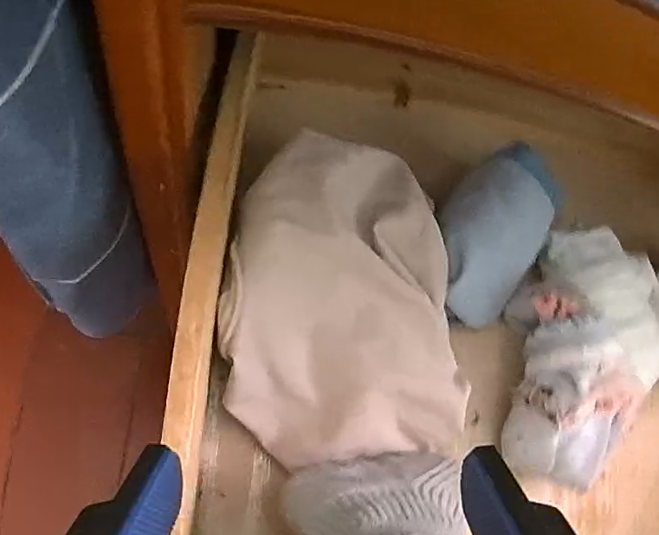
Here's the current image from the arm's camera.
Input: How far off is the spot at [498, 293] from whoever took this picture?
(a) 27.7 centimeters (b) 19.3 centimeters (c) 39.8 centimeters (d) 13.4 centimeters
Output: a
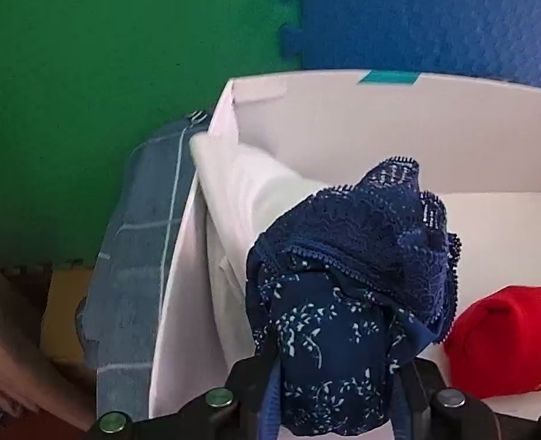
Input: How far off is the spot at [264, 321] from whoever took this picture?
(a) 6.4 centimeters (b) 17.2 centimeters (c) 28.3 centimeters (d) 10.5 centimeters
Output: d
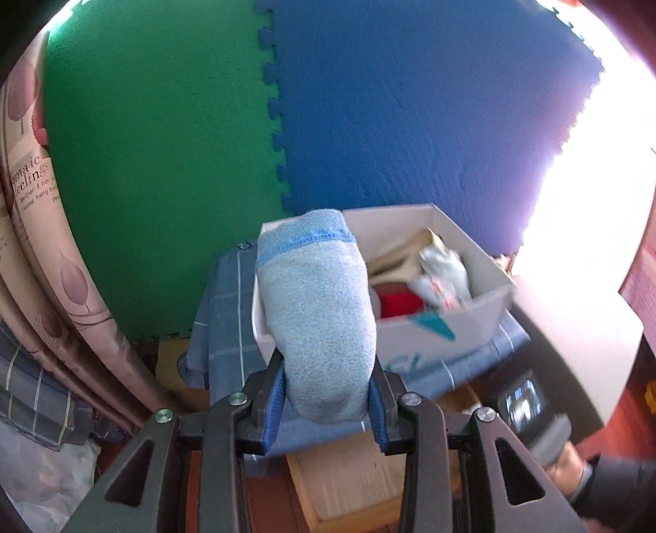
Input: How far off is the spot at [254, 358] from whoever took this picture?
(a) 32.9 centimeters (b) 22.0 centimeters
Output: a
